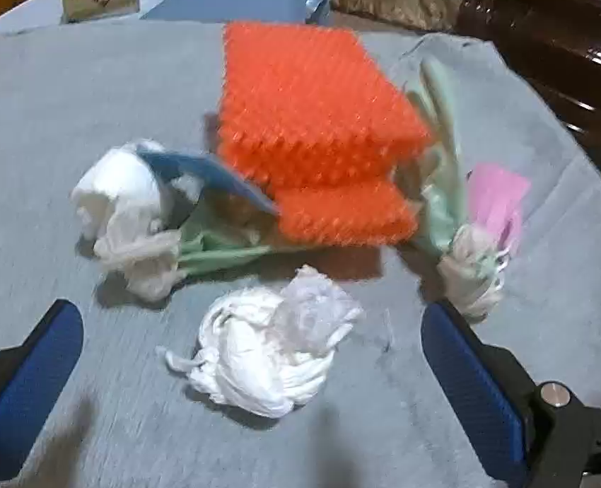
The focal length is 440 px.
- Depth check: which is nearer the camera, the surface at (x=524, y=340) or the surface at (x=100, y=408)?
- The surface at (x=100, y=408).
- Verify: the surface at (x=418, y=466) has smaller depth from the camera than the surface at (x=49, y=216). Answer yes or no.
- Yes.
- Please report the distance between the lens and the surface at (x=394, y=109). A rough figure will do. Say it as you would aloud.
- Twenty-two centimetres.
- is the surface at (x=546, y=73) closer than 190 centimetres to the camera
Answer yes or no.
- Yes.
- The surface at (x=412, y=288) is how far from the camera? A rough figure will do. Say it as you would aloud.
- Twenty-two centimetres.
